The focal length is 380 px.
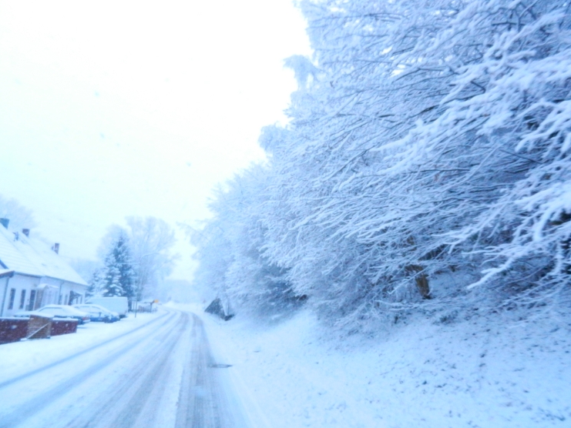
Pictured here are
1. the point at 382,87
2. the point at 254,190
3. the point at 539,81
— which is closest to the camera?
the point at 539,81

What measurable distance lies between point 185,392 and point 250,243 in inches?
452

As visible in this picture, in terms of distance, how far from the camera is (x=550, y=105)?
365 centimetres

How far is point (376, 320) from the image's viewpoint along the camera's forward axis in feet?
33.9

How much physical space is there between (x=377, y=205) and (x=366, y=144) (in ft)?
3.50

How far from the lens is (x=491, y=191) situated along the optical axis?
5.60 m

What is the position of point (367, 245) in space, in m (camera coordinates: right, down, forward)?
(2.10, 0.80, 9.67)

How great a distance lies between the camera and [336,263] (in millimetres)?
9807

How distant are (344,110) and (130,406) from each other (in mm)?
6335

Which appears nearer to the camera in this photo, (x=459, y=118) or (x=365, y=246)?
(x=459, y=118)

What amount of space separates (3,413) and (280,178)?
7.15 metres

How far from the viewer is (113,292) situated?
44.2 meters

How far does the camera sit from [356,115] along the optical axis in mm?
6000

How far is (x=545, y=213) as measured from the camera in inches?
135

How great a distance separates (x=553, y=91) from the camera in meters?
4.54

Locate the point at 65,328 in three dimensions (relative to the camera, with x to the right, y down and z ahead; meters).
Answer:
(-11.28, 5.85, 19.35)

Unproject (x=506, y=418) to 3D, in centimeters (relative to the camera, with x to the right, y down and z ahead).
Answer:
(289, 267, 495)

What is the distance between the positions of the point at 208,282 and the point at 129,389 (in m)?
27.2

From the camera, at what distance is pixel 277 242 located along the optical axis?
39.5 feet

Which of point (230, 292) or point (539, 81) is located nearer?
point (539, 81)

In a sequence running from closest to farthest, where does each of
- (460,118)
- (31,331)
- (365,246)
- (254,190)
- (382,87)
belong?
1. (460,118)
2. (382,87)
3. (365,246)
4. (31,331)
5. (254,190)

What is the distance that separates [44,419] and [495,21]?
8604 mm
